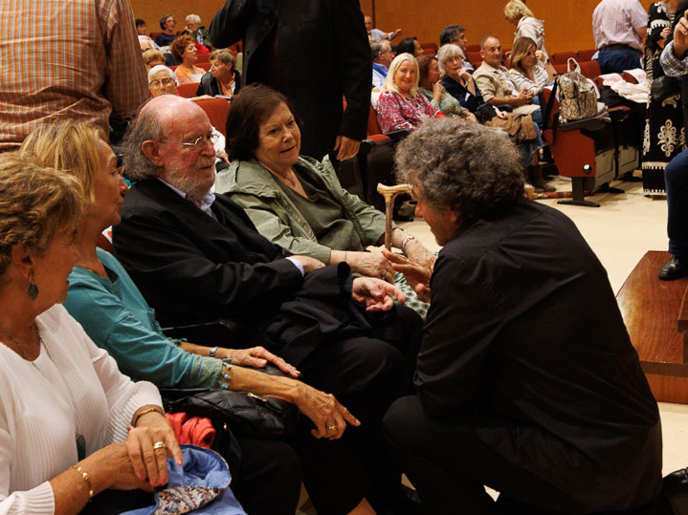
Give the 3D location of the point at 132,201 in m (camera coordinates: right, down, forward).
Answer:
(-0.56, -0.15, 2.11)

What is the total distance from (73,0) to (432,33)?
1276 centimetres

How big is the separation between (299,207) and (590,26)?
37.5ft

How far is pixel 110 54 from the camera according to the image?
2440mm

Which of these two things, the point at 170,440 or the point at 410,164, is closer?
the point at 170,440

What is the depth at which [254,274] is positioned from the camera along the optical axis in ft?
6.97

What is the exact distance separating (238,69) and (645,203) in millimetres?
3226

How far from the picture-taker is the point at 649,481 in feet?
5.56

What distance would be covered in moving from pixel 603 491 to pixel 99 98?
5.91 feet

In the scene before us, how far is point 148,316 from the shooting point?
1911 mm

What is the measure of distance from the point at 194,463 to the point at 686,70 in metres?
3.15

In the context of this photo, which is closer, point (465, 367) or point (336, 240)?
point (465, 367)

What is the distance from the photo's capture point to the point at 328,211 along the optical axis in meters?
2.76

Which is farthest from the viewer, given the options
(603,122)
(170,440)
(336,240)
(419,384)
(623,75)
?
(623,75)

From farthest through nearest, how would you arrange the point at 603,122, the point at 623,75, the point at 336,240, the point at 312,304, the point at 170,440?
the point at 623,75
the point at 603,122
the point at 336,240
the point at 312,304
the point at 170,440

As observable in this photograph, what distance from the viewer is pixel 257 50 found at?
3.48m

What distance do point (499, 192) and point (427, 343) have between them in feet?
1.15

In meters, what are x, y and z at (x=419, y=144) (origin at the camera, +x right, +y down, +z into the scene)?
(0.16, -0.25, 1.76)

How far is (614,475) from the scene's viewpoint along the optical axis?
1.61 metres

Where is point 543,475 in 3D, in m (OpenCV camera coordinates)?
(0.40, 0.44, 1.63)

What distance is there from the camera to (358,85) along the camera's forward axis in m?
3.39

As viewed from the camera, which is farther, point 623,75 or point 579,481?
point 623,75

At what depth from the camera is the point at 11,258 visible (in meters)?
1.27
